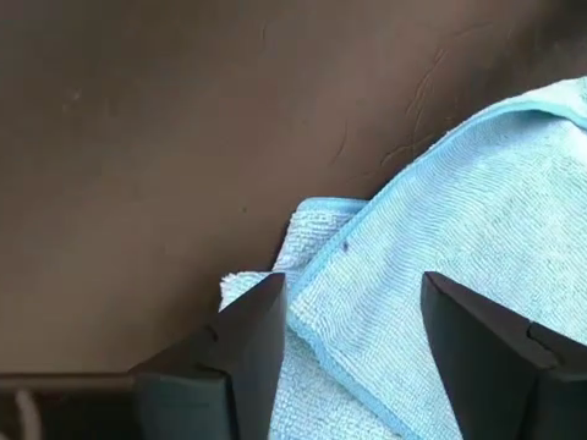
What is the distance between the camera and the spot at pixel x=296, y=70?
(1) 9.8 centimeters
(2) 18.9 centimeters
2
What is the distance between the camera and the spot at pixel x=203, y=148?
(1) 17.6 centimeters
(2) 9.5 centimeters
1
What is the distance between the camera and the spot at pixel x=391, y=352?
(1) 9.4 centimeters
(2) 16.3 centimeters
2
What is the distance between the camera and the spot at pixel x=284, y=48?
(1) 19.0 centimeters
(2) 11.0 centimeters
1
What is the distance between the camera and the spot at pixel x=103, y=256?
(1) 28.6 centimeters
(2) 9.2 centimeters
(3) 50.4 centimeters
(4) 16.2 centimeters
4
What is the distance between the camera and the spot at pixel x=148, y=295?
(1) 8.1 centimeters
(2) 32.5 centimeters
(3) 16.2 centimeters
3
